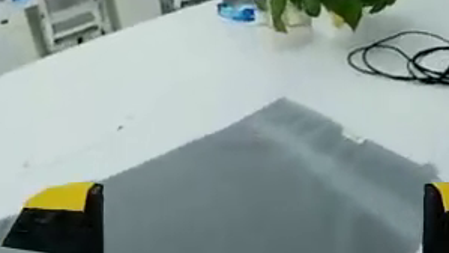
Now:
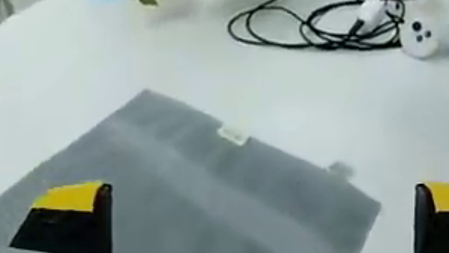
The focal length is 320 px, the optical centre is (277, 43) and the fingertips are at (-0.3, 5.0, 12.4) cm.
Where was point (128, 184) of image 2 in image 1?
[263, 165]
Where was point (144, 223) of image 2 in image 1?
[275, 195]
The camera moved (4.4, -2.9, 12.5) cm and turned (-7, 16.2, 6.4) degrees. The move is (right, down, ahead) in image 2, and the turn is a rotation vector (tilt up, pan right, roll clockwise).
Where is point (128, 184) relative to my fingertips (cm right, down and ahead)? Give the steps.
Same point in image 1: (263, 165)
Lens distortion: too large to triangulate
Depth ≈ 29.0 cm
Right of the camera ≈ -15.8 cm
Down from the camera ≈ 14.9 cm
From the fingertips = (right, down, depth) - fingertips = (-15.8, 14.9, 29.0) - (-0.3, 5.0, 12.4) = (-15.5, 9.9, 16.6) cm
Between the fingers? no
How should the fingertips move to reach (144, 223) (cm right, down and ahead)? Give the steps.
Same point in image 1: (275, 195)
Lens distortion: too large to triangulate
Depth ≈ 25.0 cm
Right of the camera ≈ -12.6 cm
Down from the camera ≈ 17.0 cm
From the fingertips = (right, down, depth) - fingertips = (-12.6, 17.0, 25.0) - (-0.3, 5.0, 12.4) = (-12.3, 12.0, 12.6) cm
Between the fingers? no
